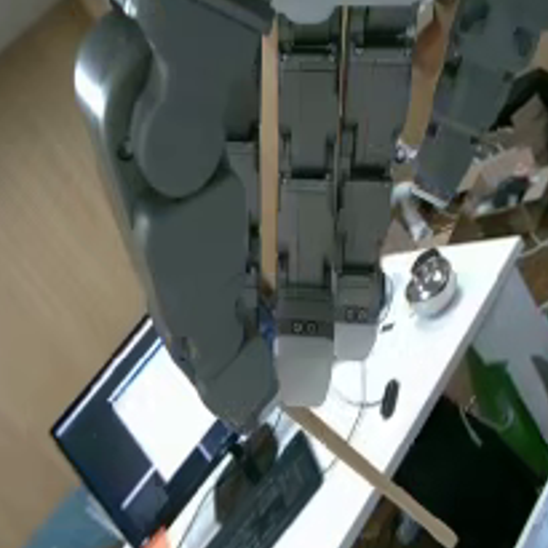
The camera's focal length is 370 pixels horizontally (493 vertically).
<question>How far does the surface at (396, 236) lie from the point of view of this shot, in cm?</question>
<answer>228.7 cm</answer>
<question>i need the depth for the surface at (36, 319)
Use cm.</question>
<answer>241.6 cm</answer>
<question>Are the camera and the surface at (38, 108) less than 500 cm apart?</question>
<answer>yes</answer>
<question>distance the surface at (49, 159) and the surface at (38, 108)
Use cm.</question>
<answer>25.6 cm</answer>
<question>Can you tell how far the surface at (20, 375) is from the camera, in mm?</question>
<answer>2397 mm</answer>
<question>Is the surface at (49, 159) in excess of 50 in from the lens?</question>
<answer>yes</answer>
